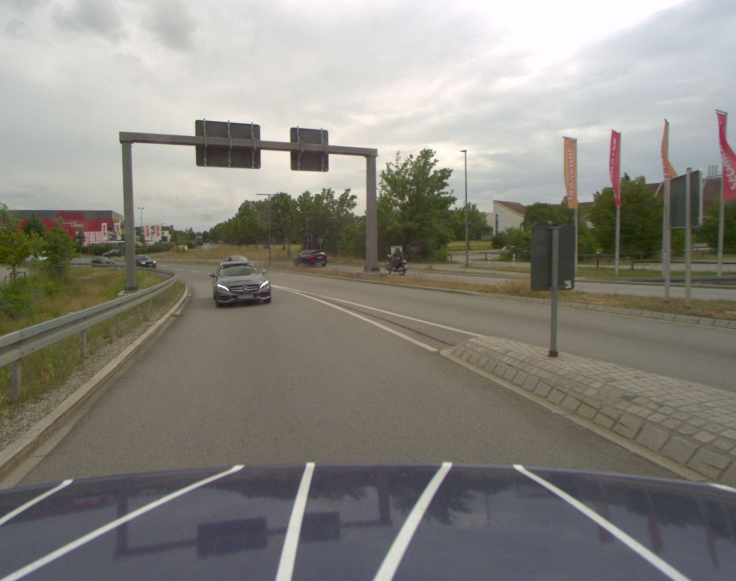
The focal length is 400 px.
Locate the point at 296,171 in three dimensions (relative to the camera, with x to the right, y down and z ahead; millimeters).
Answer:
(-3580, -5803, 19205)

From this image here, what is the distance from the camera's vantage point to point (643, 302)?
11.1m

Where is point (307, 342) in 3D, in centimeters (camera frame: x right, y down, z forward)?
(-122, 99, 775)

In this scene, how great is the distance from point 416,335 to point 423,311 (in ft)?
9.31

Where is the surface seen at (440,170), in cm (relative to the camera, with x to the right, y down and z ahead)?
(605, -1051, 3588)

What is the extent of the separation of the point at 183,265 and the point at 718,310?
158ft

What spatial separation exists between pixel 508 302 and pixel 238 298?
787 cm

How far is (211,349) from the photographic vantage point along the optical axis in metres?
7.28

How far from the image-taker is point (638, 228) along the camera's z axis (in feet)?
147

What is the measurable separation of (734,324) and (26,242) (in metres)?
30.5

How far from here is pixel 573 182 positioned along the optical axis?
81.3 ft

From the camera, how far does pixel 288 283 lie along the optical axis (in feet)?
72.7

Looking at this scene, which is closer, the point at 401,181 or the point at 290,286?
the point at 290,286

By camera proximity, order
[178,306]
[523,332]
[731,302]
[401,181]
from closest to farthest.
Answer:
[523,332] < [731,302] < [178,306] < [401,181]

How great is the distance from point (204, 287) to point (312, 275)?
721 cm

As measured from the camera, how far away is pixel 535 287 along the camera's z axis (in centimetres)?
482

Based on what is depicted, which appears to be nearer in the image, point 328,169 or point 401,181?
point 328,169

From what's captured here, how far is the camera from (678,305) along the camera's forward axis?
10433 millimetres

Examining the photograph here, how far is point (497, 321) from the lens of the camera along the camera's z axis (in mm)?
9487

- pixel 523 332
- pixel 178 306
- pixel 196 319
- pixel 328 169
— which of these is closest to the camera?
pixel 523 332

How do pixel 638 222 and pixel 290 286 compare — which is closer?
pixel 290 286

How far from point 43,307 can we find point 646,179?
179 feet

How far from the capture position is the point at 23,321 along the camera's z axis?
65.0 ft
